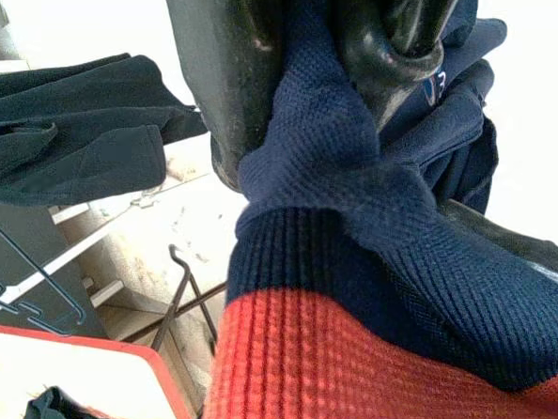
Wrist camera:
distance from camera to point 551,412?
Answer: Roughly 65 mm.
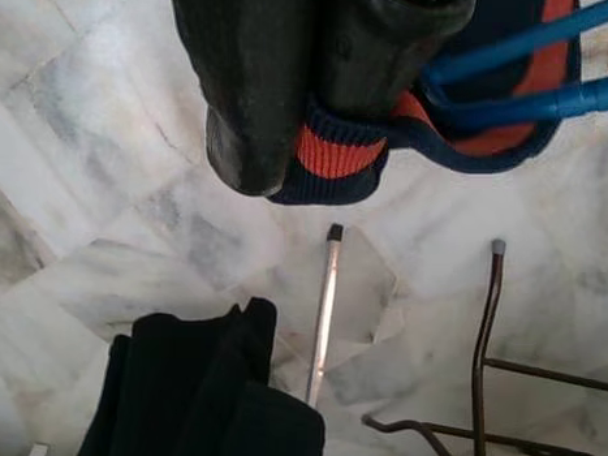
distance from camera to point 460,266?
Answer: Roughly 1023 mm.
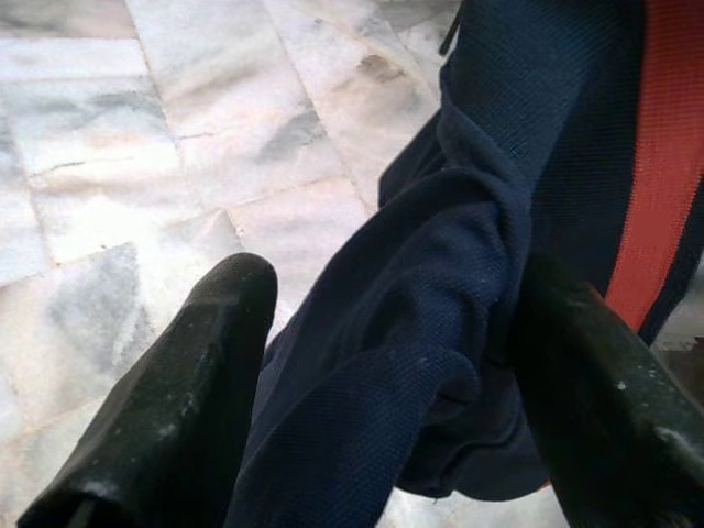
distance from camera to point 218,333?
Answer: Roughly 66 mm.
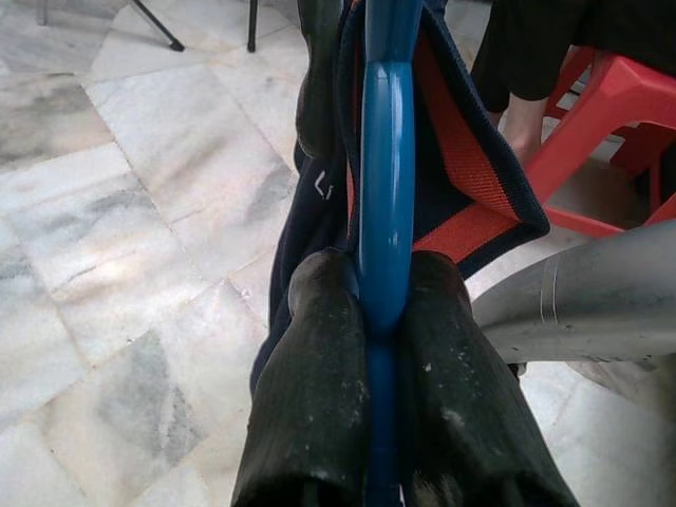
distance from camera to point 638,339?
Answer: Roughly 307 mm.
